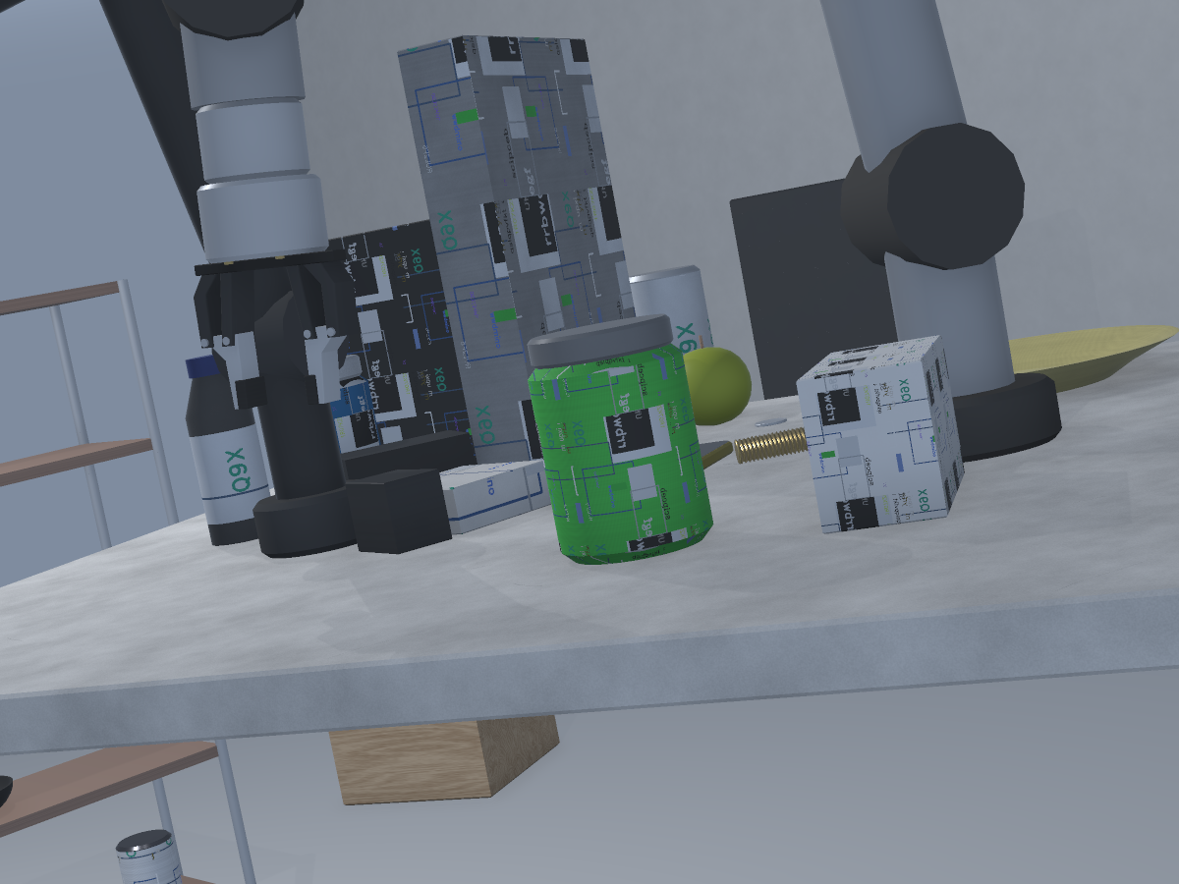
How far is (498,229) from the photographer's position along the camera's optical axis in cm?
129.1

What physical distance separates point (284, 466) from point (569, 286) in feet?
0.929

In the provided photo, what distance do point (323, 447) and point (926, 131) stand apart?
0.419 metres

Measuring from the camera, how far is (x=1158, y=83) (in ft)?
12.699

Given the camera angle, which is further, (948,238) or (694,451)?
(948,238)

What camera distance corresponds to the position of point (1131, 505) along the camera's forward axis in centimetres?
85.8

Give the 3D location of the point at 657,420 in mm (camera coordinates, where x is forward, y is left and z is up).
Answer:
(947, -34, 10)

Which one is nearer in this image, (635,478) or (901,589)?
(901,589)

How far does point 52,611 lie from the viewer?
115.5 centimetres

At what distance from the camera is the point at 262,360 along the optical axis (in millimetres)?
1182

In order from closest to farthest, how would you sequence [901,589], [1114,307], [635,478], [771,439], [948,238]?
[901,589], [635,478], [948,238], [771,439], [1114,307]

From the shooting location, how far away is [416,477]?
1.129 m

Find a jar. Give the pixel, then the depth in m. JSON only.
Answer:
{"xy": [619, 440], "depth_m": 0.942}

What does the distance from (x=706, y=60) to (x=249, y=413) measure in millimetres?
3593

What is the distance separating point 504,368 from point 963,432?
1.195 ft

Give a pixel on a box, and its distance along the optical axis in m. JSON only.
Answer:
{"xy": [514, 213], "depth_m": 1.313}

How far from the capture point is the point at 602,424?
0.942 meters

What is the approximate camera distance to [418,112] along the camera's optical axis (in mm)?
1300

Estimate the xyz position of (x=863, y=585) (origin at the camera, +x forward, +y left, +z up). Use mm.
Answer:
(795, -114, -60)
